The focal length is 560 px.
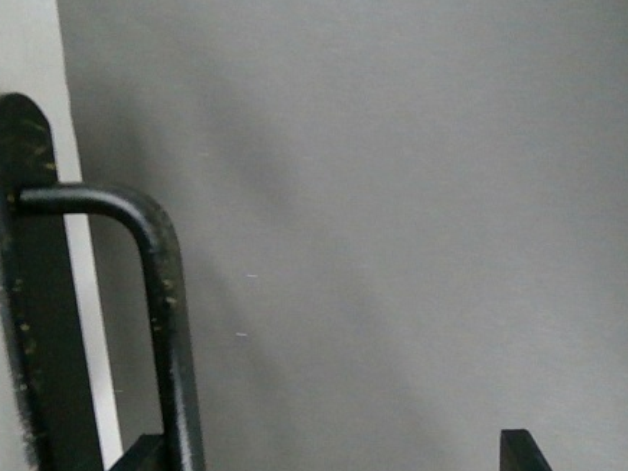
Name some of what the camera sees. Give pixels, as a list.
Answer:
- black wire handle (169,336)

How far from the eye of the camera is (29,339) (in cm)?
14.4

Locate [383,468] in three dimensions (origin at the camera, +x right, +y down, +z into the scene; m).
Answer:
(0.040, 0.134, 0.312)

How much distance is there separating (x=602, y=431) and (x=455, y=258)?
13.9 cm

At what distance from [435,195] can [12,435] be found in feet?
0.693

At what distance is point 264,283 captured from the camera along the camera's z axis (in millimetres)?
296

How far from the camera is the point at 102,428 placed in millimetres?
178

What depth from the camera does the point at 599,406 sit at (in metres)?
0.302

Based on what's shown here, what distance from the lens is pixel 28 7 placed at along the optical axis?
16.5 cm

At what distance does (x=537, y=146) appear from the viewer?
11.02 inches

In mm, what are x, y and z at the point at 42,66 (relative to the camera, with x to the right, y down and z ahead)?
(-76, -48, 168)

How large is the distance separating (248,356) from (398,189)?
0.120 meters

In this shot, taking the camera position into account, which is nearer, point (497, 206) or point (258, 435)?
point (497, 206)

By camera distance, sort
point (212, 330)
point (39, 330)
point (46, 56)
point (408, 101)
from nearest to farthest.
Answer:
point (39, 330) < point (46, 56) < point (408, 101) < point (212, 330)

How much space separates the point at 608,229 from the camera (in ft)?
0.937

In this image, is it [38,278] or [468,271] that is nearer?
[38,278]

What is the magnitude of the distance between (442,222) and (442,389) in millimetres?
94

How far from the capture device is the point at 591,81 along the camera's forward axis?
0.274 metres
